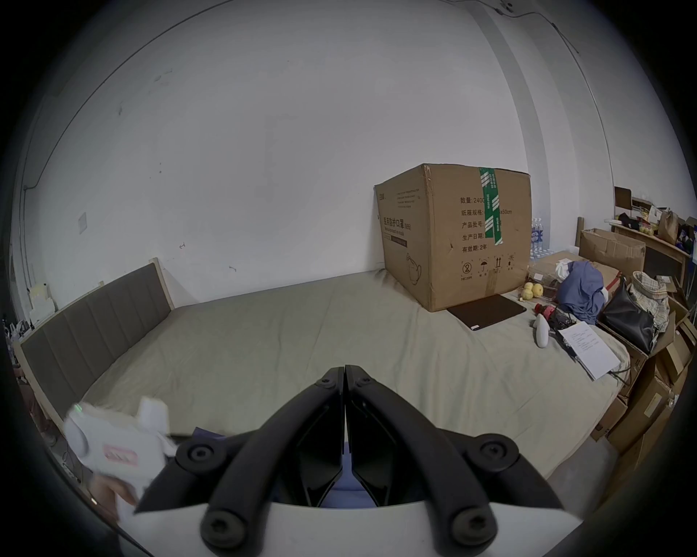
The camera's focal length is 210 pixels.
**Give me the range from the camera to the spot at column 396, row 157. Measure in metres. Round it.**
1.07

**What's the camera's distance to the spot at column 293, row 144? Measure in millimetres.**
972

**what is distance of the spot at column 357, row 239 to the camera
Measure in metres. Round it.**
1.20

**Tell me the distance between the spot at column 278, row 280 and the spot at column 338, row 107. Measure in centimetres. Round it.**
110

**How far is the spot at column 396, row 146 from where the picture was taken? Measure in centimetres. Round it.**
104

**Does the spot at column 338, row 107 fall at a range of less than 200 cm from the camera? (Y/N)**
Y

